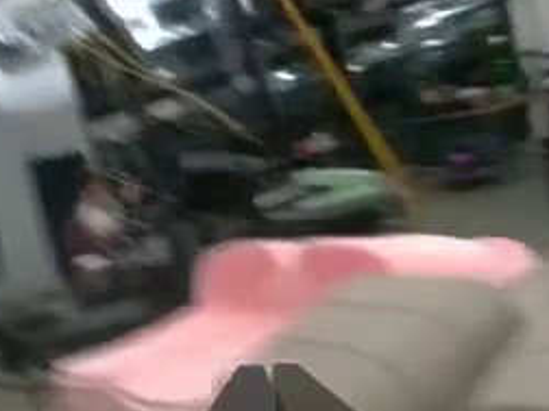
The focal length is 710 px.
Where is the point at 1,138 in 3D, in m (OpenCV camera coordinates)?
(-2.070, -0.510, 5.212)

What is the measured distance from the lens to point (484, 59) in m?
5.615

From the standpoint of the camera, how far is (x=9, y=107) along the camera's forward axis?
16.974 ft

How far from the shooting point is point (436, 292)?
237mm

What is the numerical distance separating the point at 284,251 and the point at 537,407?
0.831ft

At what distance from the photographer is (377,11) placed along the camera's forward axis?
580.0 centimetres

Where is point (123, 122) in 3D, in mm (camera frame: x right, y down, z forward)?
(-1111, -596, 5125)

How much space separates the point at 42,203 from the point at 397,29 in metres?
3.073

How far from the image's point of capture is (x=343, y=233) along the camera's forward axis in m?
1.086

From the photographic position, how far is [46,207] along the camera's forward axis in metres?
5.274

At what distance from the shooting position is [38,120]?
5172 mm

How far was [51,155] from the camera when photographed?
520.8 cm

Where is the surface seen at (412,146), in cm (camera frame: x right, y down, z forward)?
(113.7, -47.7, 612.6)

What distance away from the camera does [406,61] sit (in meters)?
5.780
